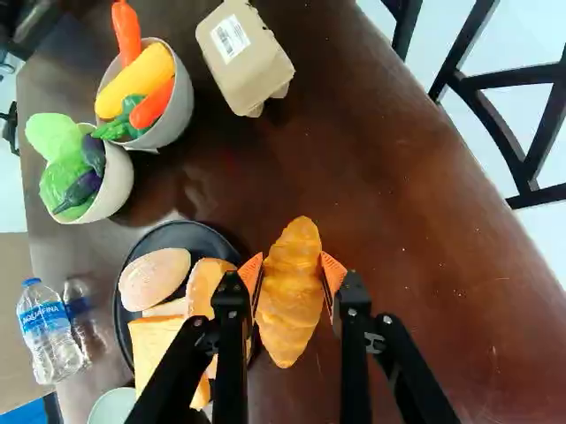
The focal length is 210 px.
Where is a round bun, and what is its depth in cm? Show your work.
Position in the image: (156, 278)
Opposite edges: (144, 254), (166, 298)
Apparent span = sqrt((166 - 144)^2 + (298 - 254)^2) = 49 px
Real span: about 6.8 cm
Depth = focal length * real span / apparent span = 210 * 6.8 / 49 = 29.1 cm
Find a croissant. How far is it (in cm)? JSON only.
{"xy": [290, 291], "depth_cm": 17.2}
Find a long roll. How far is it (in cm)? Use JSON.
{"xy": [208, 284], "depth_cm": 24.5}
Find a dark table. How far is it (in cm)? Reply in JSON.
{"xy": [416, 264], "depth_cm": 23.2}
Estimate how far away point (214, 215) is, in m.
0.32
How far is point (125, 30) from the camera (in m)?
0.28
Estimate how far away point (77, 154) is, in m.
0.31
